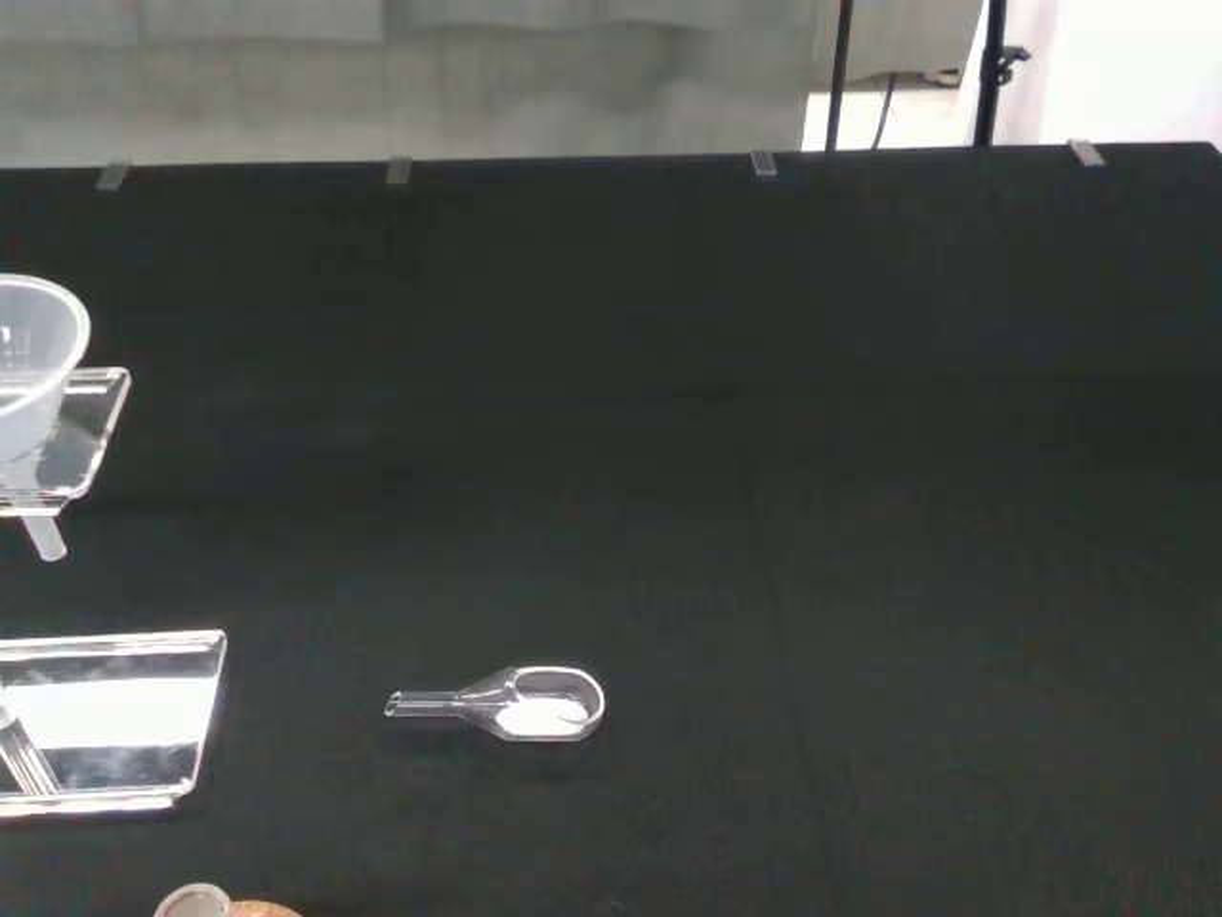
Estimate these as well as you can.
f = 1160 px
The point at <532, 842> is 0.000 meters above the tabletop.
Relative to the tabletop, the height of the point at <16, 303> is 0.220 meters.
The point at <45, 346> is 0.207 meters above the tabletop.
